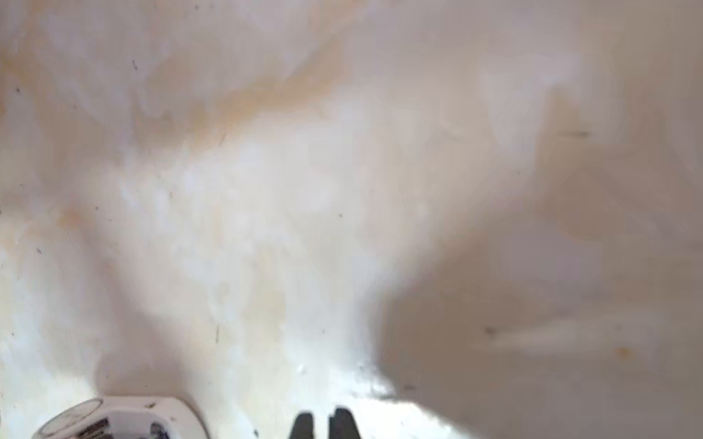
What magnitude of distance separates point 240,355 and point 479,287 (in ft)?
0.231

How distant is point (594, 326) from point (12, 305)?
228 millimetres

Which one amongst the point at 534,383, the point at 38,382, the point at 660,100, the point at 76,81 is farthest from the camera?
the point at 38,382

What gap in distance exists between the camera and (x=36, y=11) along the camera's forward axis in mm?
147

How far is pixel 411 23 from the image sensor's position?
86 millimetres

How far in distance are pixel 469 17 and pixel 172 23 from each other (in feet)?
0.253

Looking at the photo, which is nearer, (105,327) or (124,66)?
(124,66)

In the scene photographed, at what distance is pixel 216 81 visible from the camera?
0.113 meters

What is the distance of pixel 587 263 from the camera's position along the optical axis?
0.267 feet

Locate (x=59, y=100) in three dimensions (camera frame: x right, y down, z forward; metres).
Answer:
(-0.099, -0.038, 0.151)

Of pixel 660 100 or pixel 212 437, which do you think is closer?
pixel 660 100

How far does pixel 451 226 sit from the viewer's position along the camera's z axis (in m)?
0.092

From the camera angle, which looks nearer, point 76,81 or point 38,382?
point 76,81

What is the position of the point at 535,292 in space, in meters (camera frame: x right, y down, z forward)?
(0.032, 0.011, 0.087)

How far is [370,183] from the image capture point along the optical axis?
0.098 m

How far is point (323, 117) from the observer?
0.100 metres

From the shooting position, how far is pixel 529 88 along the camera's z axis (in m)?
0.079

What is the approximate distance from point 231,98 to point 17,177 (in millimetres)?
123

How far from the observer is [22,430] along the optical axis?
0.756ft

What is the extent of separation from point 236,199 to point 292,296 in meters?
0.027

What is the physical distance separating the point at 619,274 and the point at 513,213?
0.018 meters

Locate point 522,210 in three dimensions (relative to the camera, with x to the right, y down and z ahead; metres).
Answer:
(0.029, -0.002, 0.084)

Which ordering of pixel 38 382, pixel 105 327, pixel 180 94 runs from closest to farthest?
pixel 180 94 → pixel 105 327 → pixel 38 382
